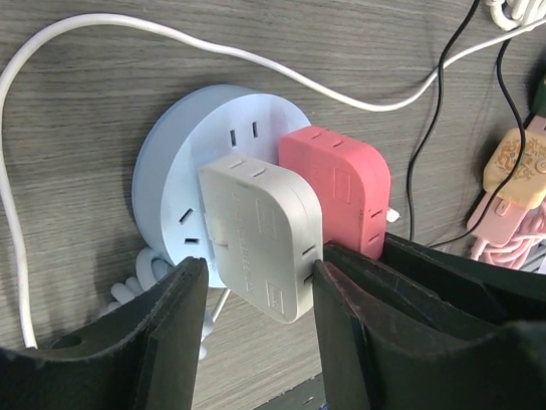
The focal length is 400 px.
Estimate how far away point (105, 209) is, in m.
0.187
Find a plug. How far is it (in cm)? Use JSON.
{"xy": [261, 209], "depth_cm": 14.1}
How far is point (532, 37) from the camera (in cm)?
36.6
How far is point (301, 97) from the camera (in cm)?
23.1
